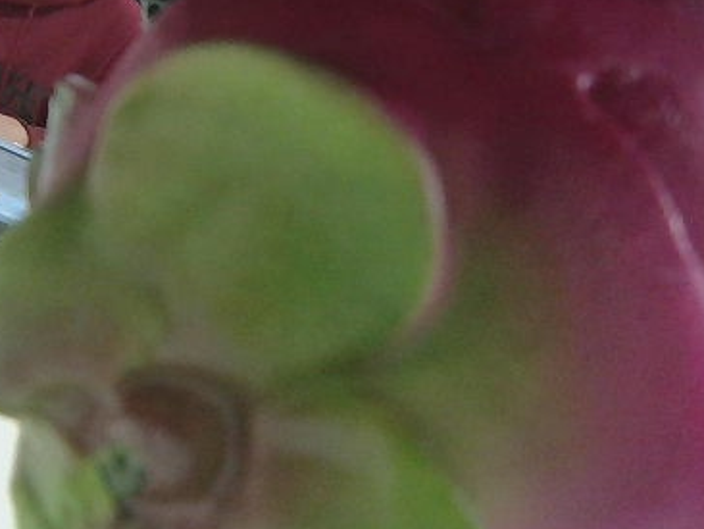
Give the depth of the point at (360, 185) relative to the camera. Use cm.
approx. 6.7 cm
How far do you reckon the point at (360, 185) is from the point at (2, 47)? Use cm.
approx. 134.6 cm
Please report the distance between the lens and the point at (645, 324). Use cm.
approx. 7.1 cm
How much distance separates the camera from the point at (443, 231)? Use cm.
approx. 6.9 cm
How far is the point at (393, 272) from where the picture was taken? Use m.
approx. 0.069 m
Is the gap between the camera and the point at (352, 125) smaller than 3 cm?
nope
